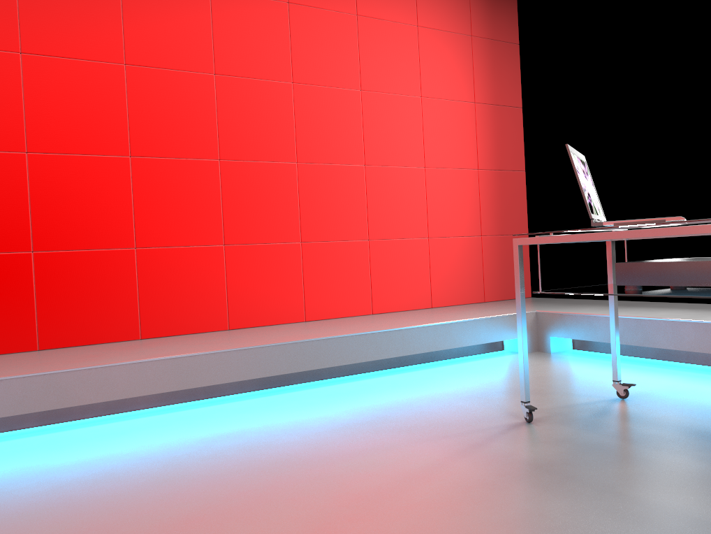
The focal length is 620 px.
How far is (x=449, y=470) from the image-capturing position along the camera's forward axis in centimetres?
181

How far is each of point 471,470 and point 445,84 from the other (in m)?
3.32

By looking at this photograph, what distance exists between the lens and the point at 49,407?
8.01ft

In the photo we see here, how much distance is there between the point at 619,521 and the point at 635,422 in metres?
0.87

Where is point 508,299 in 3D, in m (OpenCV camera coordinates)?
(1.18, 0.25, 4.78)

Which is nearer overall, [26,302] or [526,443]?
[526,443]

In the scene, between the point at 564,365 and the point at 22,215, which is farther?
the point at 564,365

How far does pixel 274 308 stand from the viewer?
3791 millimetres

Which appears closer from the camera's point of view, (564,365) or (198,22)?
(564,365)

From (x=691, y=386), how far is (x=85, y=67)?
3335 millimetres

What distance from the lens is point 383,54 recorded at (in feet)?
13.9

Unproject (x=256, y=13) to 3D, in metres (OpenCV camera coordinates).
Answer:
(-0.60, -1.54, 3.76)

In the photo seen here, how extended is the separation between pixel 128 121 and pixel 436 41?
228 centimetres

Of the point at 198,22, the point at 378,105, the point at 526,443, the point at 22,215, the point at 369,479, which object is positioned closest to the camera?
the point at 369,479

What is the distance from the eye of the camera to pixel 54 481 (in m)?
1.89

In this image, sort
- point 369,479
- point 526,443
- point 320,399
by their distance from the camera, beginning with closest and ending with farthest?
point 369,479 → point 526,443 → point 320,399

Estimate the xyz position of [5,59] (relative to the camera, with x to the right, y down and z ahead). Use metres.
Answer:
(-1.74, -1.03, 3.08)

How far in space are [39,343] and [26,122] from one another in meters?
1.11

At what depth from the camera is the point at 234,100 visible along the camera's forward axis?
3.68 m

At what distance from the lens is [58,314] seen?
125 inches

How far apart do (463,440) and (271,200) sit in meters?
2.16

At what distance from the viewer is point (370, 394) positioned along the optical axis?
2.87 meters

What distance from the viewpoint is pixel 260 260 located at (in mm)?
3753
